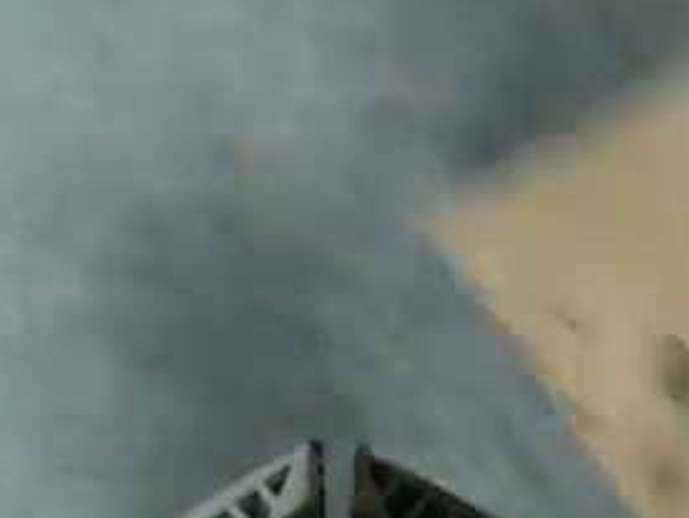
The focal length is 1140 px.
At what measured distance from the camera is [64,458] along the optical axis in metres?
0.258

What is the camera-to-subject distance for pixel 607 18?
235mm

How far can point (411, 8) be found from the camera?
0.796 feet

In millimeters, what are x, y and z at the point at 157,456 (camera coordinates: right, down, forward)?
(-41, 43, 253)

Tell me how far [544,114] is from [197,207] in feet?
0.252

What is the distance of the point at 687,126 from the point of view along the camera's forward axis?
0.229 metres

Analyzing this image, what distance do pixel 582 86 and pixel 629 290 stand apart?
43 millimetres

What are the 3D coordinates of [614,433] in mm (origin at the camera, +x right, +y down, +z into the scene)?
(56, 36, 233)

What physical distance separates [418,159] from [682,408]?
7.5 cm

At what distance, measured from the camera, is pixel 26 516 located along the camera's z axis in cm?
26.0

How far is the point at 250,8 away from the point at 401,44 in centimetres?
3.3

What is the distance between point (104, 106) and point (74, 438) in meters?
0.073

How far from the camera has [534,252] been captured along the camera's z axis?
0.235m

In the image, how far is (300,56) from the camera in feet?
0.808

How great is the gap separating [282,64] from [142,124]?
0.109 ft

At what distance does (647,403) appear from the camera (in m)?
0.231

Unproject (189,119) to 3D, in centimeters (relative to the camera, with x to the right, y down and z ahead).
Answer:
(-3.3, -3.0, 25.0)

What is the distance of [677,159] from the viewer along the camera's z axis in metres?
0.229
